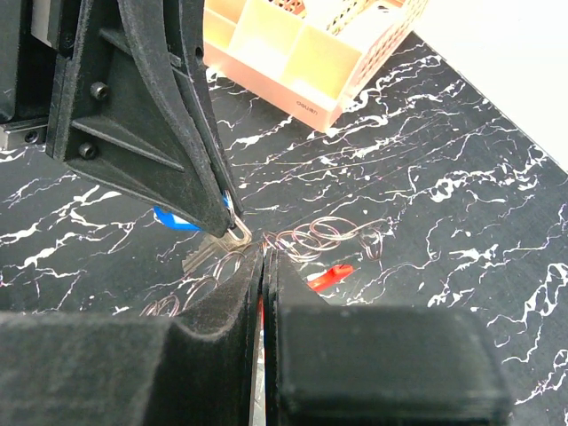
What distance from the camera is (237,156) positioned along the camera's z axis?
0.430 m

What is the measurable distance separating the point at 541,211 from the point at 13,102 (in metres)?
0.531

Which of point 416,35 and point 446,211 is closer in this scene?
point 446,211

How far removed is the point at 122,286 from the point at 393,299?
0.910 ft

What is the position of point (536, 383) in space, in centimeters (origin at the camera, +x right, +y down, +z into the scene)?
(25.0, 16.6, 34.2)

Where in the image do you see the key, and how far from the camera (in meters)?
[176,217], 0.180 meters

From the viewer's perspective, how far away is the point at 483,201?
1.434ft

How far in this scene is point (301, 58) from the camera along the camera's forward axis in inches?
17.90

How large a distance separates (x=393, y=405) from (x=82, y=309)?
36.9cm

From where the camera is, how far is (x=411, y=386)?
32 millimetres

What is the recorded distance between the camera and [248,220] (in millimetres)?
392

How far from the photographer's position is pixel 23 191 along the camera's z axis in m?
0.381

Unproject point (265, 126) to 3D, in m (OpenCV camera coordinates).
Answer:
(-0.025, -0.117, 0.457)

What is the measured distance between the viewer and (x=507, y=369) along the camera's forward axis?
34.5 centimetres

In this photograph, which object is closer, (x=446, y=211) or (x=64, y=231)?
(x=64, y=231)

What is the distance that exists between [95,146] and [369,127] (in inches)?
15.12

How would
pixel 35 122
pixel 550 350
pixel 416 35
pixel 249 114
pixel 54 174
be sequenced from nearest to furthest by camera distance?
pixel 35 122 → pixel 550 350 → pixel 54 174 → pixel 249 114 → pixel 416 35

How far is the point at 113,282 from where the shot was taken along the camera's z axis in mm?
346
